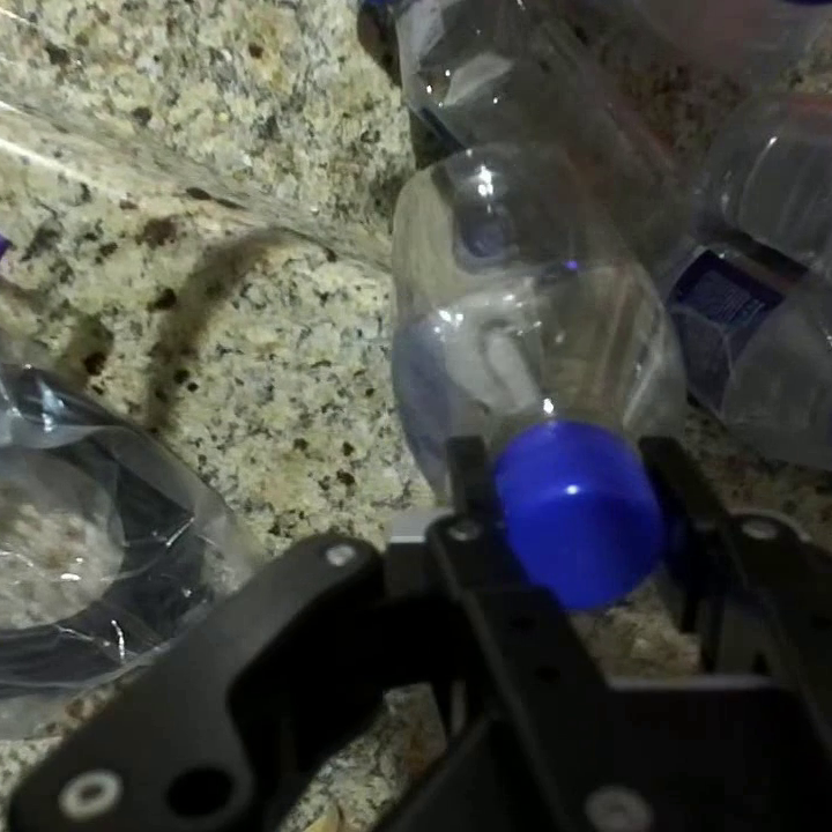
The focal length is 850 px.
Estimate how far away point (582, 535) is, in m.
0.141
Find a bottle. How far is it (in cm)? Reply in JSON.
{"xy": [535, 365], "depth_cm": 17.1}
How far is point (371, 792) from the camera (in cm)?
40.0
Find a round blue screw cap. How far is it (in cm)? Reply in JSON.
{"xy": [581, 512], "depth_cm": 14.0}
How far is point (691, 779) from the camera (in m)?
0.082
